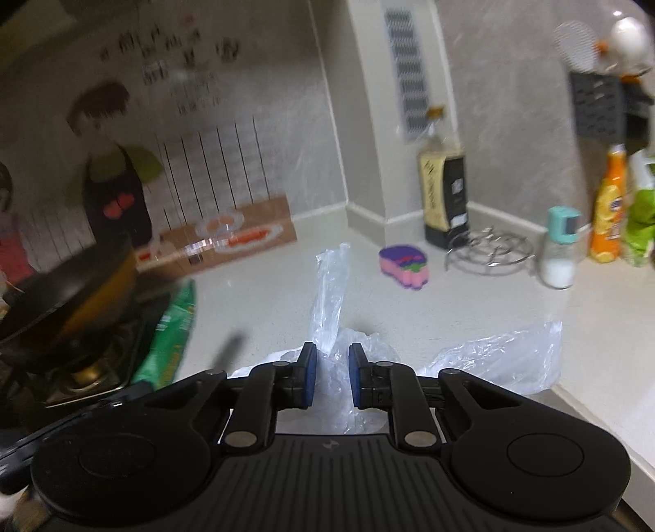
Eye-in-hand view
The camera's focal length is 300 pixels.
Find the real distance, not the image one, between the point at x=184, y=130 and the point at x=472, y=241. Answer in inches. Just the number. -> 25.5
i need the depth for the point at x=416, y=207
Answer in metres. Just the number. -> 0.599
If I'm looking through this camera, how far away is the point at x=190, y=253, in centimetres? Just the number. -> 66.5
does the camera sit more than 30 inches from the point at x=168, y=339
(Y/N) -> N
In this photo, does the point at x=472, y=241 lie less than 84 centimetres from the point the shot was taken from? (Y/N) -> Y
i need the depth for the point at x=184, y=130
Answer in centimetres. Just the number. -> 56.4
